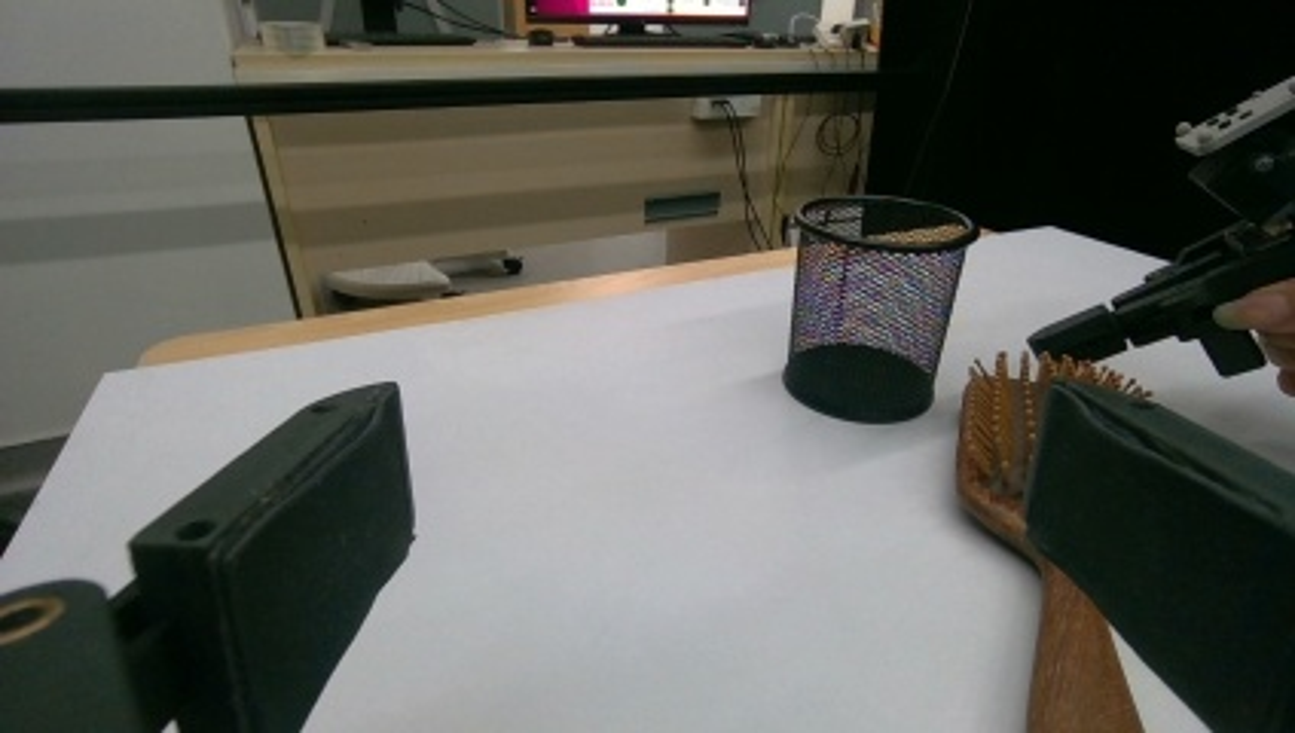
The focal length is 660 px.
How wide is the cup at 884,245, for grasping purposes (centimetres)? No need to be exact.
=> About 7cm across.
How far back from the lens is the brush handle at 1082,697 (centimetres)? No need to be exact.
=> The camera is 18cm from the brush handle at 1082,697.
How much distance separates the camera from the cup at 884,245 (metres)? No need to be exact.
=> Around 0.30m.
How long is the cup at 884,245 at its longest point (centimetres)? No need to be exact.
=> About 12cm.
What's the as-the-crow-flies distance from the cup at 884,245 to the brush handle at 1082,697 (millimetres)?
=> Estimated: 188mm.
